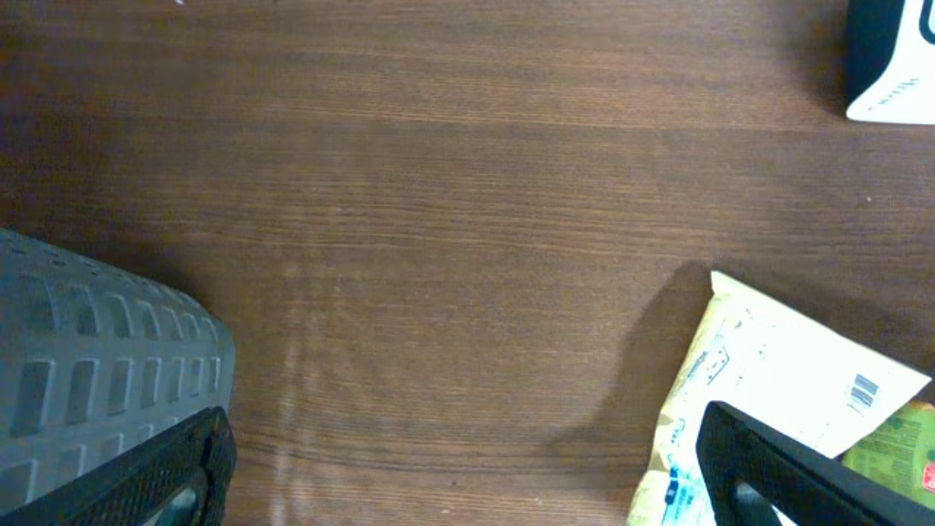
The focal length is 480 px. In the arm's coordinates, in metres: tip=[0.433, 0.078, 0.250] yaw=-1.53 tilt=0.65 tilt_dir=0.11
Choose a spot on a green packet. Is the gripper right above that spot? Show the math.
Green packet: pixel (891, 458)
Spot straight below the gripper: (484, 378)
Offset right in the image ≈ 0.249 m
Offset up in the image ≈ -0.043 m
Image right, in the arm's axes = (cos(yaw), sin(yaw)) = (cos(-1.53), sin(-1.53)) = (0.041, -0.999)
Image up, in the arm's axes = (-sin(yaw), cos(yaw)) = (0.999, 0.041)
Move = offset right × image right + offset up × image up = 0.249 × (0.041, -0.999) + (-0.043) × (0.999, 0.041) = (-0.033, -0.251) m
Target = tip + move = (0.433, 0.078) + (-0.033, -0.251) = (0.400, -0.173) m
Distance to move = √((-0.033)² + (-0.251)²) = 0.253 m
Lined up (within 0.02 m)? 0.253 ≥ 0.02, so no
